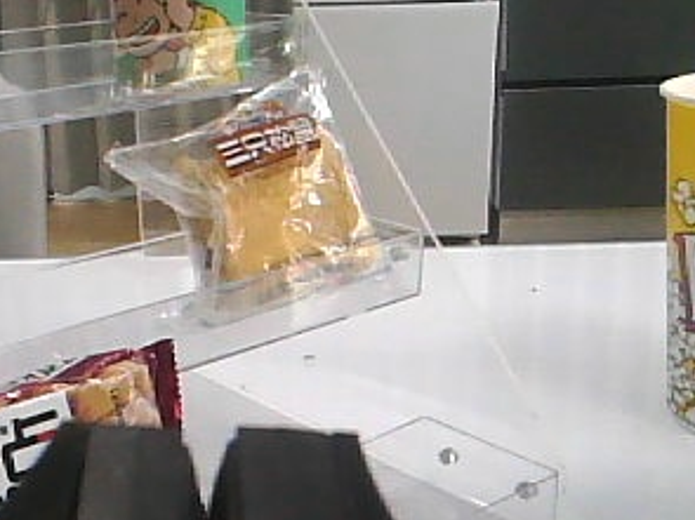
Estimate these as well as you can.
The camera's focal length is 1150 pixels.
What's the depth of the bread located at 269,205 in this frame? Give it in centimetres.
About 49.3 cm
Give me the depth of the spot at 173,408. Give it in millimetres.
About 409 mm
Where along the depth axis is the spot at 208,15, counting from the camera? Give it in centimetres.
About 52.8 cm
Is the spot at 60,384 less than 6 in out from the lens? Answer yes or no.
No
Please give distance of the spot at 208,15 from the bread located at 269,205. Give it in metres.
About 0.101 m
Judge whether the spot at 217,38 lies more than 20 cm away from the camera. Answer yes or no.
Yes
